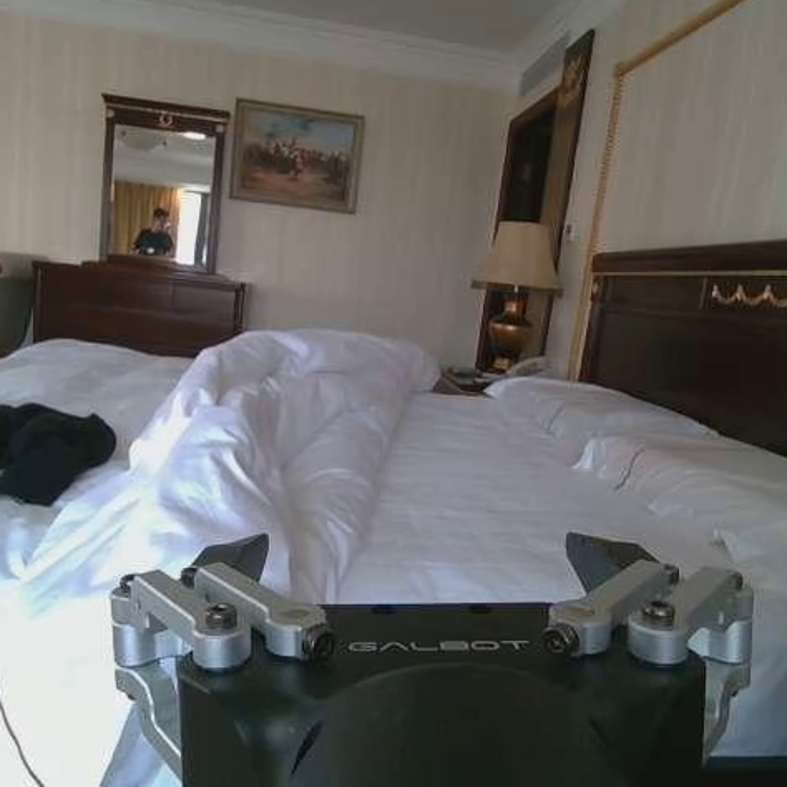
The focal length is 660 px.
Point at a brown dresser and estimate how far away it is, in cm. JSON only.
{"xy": [160, 309], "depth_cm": 370.3}
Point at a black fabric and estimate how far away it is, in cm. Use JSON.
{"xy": [42, 447], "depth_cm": 98.5}
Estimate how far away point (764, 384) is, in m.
1.694
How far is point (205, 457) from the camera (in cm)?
61.6
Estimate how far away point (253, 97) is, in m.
4.002
